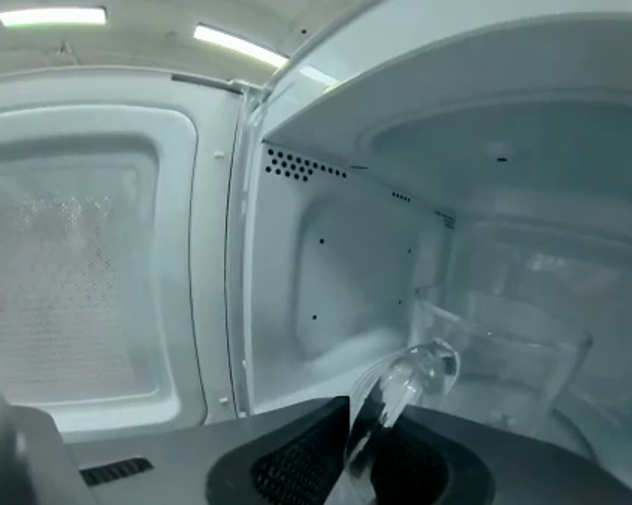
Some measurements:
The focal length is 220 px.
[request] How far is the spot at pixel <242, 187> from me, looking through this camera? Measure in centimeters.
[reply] 13.2 centimeters
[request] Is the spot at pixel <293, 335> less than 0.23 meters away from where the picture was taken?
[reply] Yes
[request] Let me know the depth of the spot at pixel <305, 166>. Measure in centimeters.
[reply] 14.6 centimeters
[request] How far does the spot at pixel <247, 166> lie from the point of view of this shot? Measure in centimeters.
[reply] 13.1 centimeters
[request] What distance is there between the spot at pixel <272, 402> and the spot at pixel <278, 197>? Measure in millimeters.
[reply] 147 millimeters
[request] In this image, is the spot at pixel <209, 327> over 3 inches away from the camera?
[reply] Yes
